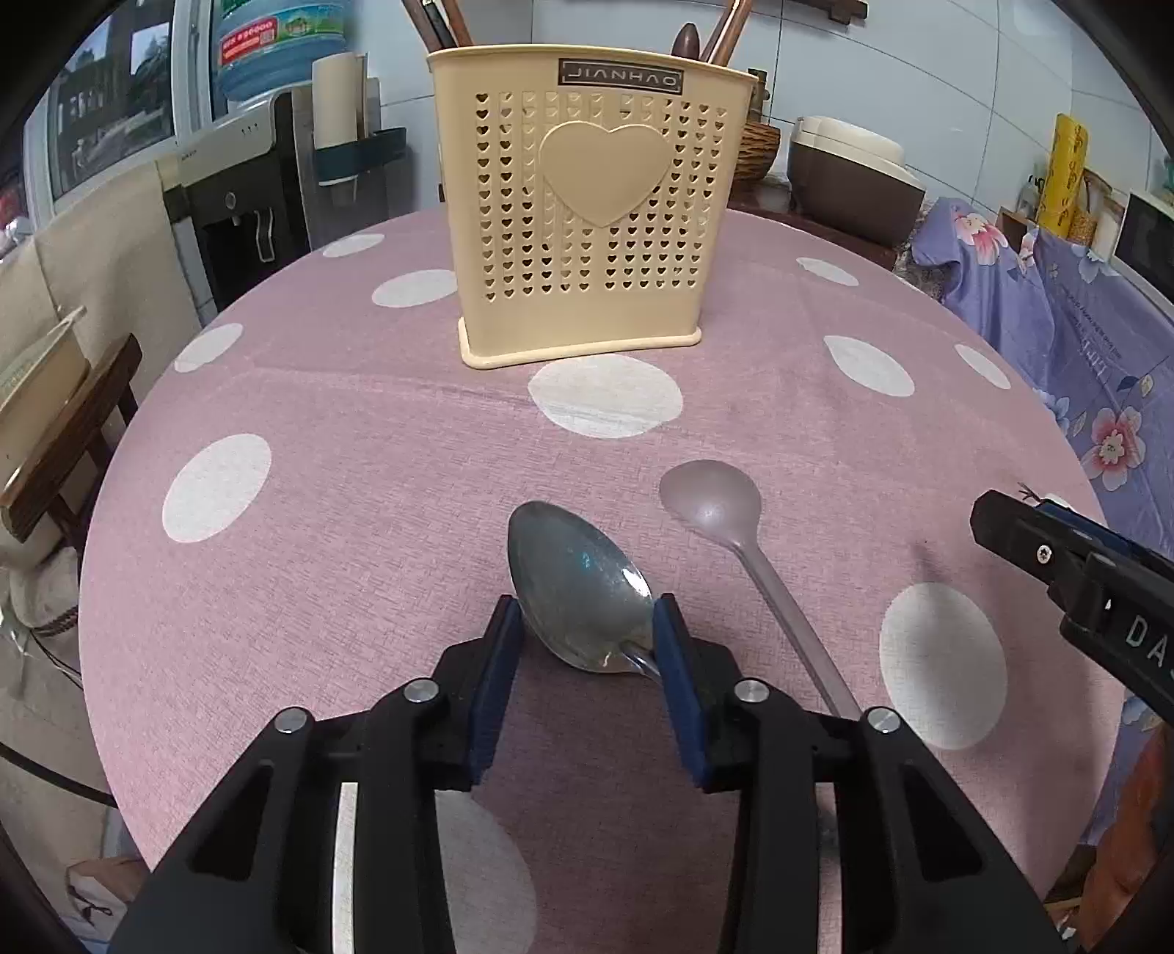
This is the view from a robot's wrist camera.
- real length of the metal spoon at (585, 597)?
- 6.2 cm
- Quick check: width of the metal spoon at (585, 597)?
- 3.3 cm
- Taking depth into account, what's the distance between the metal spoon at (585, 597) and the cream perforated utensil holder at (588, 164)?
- 16.4 cm
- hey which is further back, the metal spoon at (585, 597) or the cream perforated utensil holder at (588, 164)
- The cream perforated utensil holder
